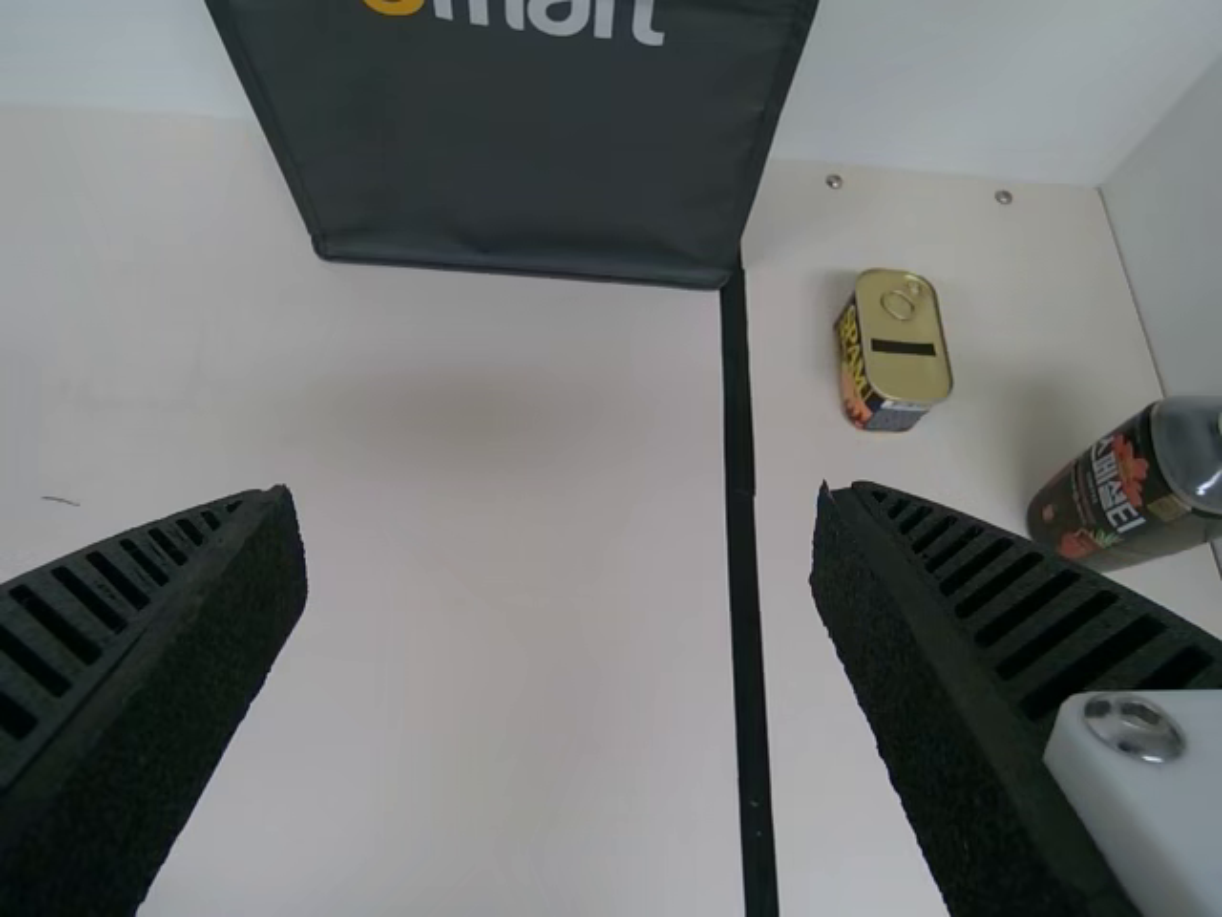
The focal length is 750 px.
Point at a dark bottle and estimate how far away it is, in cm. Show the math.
Position in the image: (1138, 497)
Edge pixels: (1115, 431), (1151, 556)
Size in the image = sqrt((1151 - 1115)^2 + (556 - 431)^2) = 130 px
Physical size: about 7.3 cm
Depth = focal length * physical size / size in the image = 750 * 7.3 / 130 = 42.1 cm
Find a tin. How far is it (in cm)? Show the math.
Position in the image: (888, 329)
Edge pixels: (888, 271), (899, 431)
Size in the image = sqrt((899 - 888)^2 + (431 - 271)^2) = 160 px
Physical size: about 10.9 cm
Depth = focal length * physical size / size in the image = 750 * 10.9 / 160 = 51.1 cm
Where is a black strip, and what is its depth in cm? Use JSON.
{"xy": [736, 367], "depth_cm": 51.4}
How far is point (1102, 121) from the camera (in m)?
0.561
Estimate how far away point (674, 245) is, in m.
0.508
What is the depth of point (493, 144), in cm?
43.6
